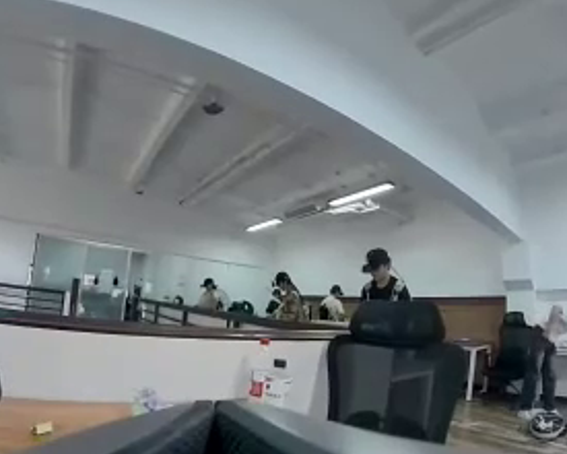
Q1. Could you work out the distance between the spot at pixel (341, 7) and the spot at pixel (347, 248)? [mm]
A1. 4349 millimeters

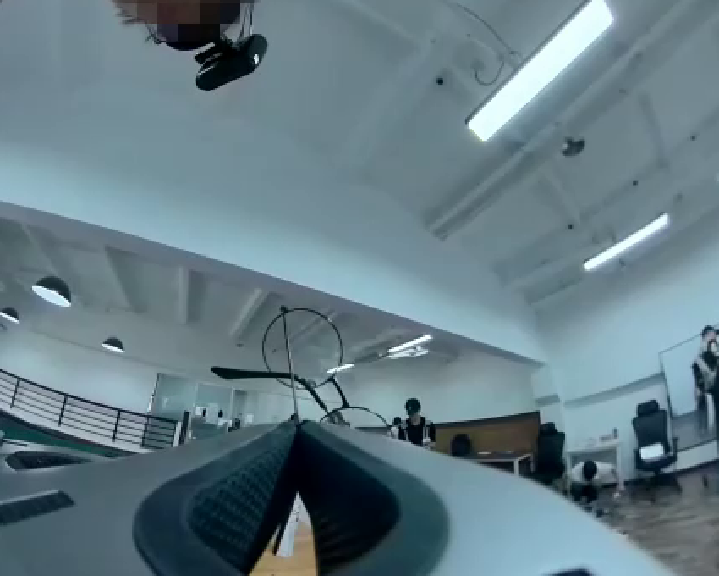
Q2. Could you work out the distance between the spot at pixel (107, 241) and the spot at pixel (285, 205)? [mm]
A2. 1278 millimeters

